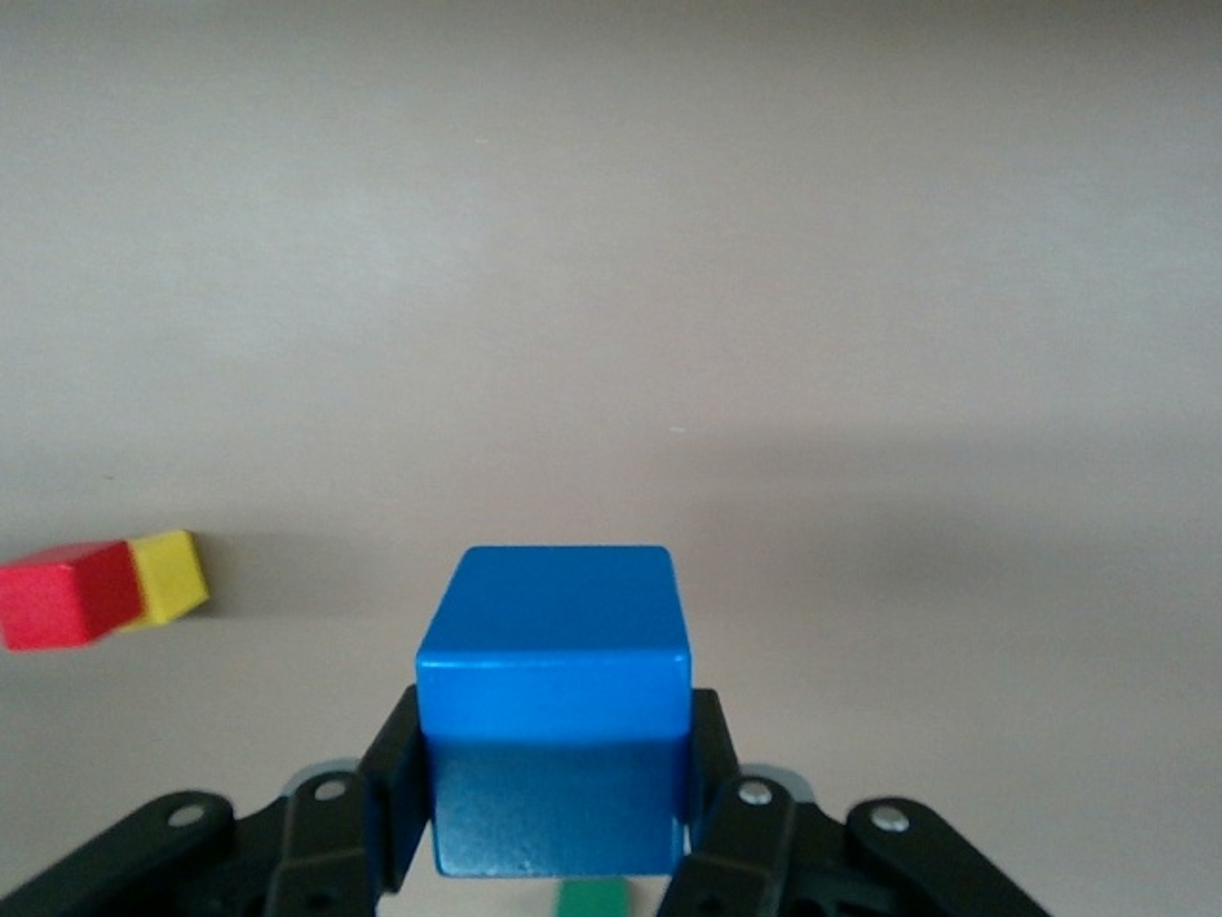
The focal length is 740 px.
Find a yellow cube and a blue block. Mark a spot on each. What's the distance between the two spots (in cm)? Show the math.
Yellow cube: pixel (168, 572), depth ≈ 47.2 cm
Blue block: pixel (554, 719), depth ≈ 13.2 cm
Offset in the image plane ≈ 27.8 cm
Depth offset = 47.2 - 13.2 = 34.0 cm
Distance = √(offset in the image plane² + depth offset²) = √(27.8² + 34.0²) = 43.9 cm
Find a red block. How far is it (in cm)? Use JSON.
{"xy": [67, 595], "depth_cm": 40.0}
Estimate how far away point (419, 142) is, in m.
0.447
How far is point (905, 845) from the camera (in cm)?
10.1
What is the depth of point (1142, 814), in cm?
50.6
